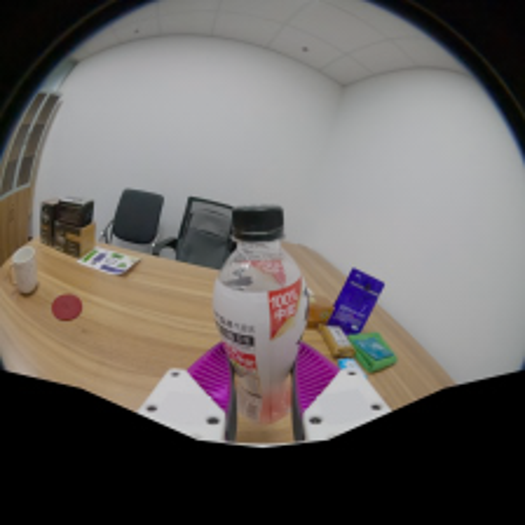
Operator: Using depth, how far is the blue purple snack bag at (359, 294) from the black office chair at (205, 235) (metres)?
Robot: 0.950 metres
